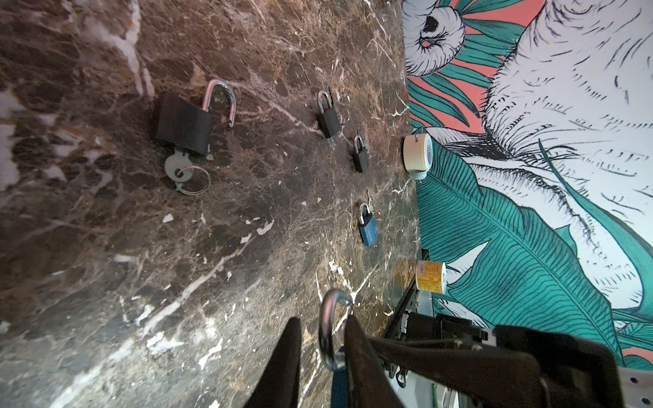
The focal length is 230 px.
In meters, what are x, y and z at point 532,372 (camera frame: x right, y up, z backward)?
(0.086, -0.066, -0.093)

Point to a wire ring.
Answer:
(210, 182)

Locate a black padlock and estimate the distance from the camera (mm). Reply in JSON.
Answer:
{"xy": [182, 123], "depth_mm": 142}

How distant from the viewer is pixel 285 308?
0.223 m

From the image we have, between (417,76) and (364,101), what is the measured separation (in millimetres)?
397

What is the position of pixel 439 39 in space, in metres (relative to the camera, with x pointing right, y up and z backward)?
(0.331, 0.402, -0.628)

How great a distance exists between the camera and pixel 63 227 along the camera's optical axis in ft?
0.354

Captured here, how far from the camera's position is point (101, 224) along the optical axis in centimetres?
11.9

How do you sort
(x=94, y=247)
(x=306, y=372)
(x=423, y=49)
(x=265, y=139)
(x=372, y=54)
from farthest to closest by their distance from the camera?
(x=423, y=49), (x=372, y=54), (x=306, y=372), (x=265, y=139), (x=94, y=247)

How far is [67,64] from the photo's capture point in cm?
11.1

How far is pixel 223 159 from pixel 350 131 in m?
0.218

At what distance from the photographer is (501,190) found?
601 millimetres

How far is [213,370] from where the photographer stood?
0.534 feet

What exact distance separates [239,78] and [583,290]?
83.0cm

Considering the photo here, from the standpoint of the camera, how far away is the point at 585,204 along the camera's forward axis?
20.33 inches

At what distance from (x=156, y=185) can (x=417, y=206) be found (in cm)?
64.1

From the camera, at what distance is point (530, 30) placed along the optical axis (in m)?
0.525

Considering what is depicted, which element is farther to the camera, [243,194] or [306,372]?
[306,372]

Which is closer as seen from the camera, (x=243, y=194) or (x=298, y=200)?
(x=243, y=194)
